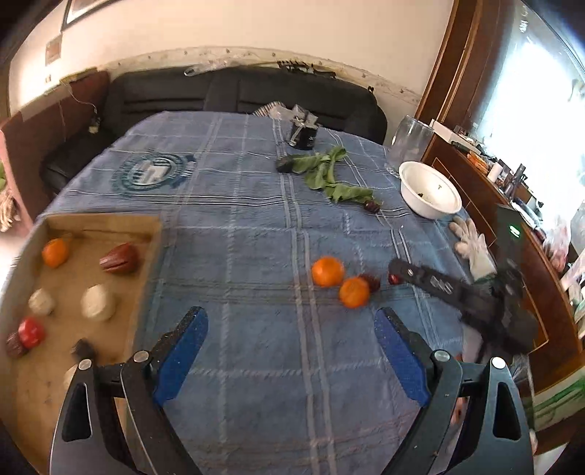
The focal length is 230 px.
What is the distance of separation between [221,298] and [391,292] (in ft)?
0.63

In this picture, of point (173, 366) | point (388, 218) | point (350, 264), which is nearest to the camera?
point (173, 366)

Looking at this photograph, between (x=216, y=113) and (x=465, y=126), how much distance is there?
1208 mm

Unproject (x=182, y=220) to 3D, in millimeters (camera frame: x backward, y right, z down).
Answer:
(-237, -125, -30)

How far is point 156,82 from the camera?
884 millimetres

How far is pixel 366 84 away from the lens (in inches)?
44.52

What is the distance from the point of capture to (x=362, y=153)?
0.51 metres

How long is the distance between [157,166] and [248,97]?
0.96m

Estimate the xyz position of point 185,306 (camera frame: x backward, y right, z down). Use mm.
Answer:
(-189, -99, 56)

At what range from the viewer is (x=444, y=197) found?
0.39 m

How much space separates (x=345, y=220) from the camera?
0.31 meters

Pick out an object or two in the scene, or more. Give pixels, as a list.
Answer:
- cardboard tray [146, 256]

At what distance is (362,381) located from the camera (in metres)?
0.17

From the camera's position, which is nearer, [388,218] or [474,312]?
[474,312]

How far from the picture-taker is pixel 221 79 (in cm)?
94.0

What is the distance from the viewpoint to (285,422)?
13.8 centimetres

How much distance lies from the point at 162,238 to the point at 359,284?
224 mm

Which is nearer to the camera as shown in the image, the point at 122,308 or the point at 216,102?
the point at 122,308
